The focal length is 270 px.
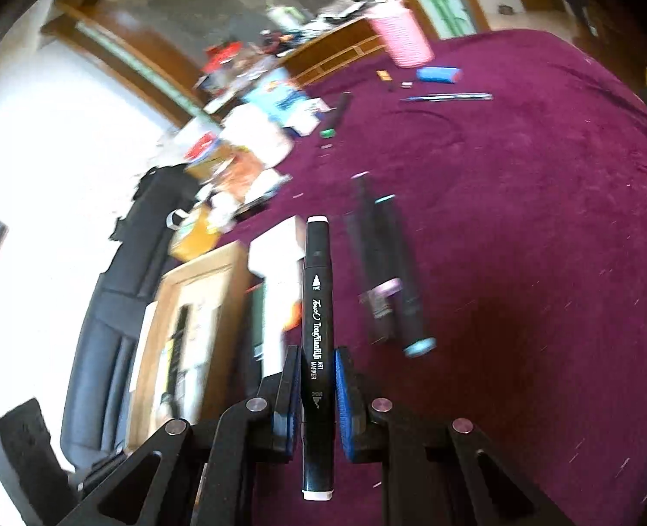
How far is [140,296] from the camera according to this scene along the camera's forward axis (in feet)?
3.449

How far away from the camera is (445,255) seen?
19.4cm

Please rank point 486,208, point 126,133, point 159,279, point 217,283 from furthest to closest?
point 126,133 → point 159,279 → point 217,283 → point 486,208

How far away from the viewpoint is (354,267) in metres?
0.240

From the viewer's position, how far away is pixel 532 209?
163 mm

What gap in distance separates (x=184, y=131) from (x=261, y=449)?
563 mm

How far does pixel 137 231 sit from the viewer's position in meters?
1.126

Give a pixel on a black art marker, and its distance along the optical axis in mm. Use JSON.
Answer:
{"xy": [317, 288], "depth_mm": 130}

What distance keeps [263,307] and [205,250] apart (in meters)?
0.244

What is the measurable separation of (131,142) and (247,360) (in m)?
1.831

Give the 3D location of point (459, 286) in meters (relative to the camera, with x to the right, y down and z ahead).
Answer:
(0.099, 0.016, 0.175)

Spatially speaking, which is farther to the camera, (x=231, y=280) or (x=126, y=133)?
(x=126, y=133)

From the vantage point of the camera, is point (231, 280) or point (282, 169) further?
point (282, 169)

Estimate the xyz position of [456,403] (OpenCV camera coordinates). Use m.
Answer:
(0.086, 0.087, 0.136)

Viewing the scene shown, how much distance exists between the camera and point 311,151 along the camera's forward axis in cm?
40.8

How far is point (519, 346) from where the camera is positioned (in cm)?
12.9

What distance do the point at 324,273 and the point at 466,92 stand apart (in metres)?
0.344

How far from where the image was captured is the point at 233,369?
0.253 m

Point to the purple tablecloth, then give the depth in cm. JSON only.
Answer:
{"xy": [535, 245], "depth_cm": 15.0}
